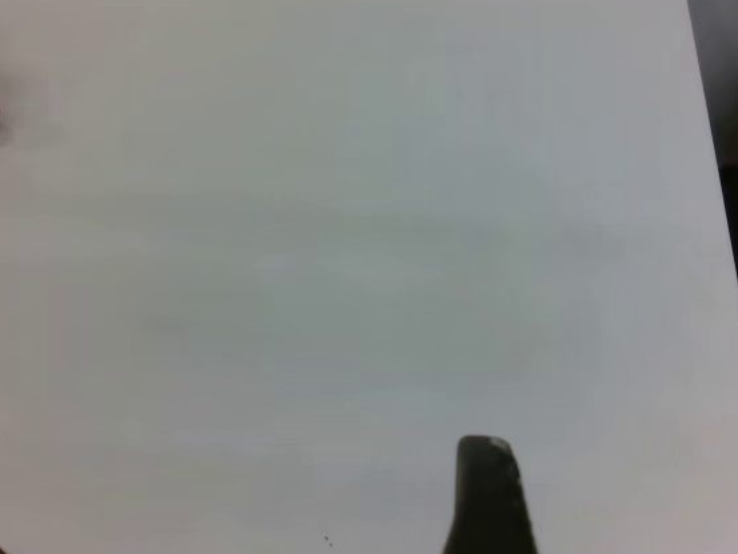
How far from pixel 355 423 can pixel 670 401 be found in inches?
7.41

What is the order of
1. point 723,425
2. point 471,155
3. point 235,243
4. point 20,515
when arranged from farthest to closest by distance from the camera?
point 471,155
point 235,243
point 723,425
point 20,515

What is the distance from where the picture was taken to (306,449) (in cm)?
46.9

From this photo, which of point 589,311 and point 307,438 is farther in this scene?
point 589,311

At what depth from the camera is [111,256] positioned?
52.2 centimetres

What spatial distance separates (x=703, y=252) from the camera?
540mm

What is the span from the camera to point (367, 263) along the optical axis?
527 millimetres

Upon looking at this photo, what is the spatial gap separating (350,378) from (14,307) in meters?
0.213

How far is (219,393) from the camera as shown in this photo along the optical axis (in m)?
0.482

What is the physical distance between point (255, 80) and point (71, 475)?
0.303 metres

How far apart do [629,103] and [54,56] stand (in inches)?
16.62

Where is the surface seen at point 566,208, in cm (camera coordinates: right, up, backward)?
(13.3, 4.6, -55.2)

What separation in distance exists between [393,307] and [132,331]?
0.531ft

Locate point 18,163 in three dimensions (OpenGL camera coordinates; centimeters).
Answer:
(-23.9, 7.7, -55.2)

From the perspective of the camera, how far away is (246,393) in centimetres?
48.3

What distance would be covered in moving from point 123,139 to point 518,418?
0.326 m

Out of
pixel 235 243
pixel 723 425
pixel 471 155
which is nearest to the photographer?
pixel 723 425

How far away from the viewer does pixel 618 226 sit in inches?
21.56

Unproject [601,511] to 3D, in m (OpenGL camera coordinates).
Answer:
(0.129, -0.131, -0.460)

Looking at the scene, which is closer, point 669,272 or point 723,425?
point 723,425

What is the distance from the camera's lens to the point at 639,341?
1.669 feet

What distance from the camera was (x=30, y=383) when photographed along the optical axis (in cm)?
48.1

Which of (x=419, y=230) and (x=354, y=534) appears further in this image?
(x=419, y=230)
